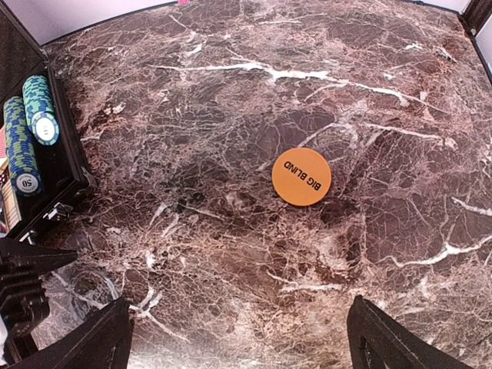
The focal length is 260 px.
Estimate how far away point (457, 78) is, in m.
0.215
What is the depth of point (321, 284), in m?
0.189
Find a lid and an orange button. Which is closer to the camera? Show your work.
Lid: pixel (28, 50), depth ≈ 24.3 cm
Orange button: pixel (301, 172), depth ≈ 21.1 cm
Depths: 21.1 < 24.3
Closer: orange button
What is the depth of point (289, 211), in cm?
20.8
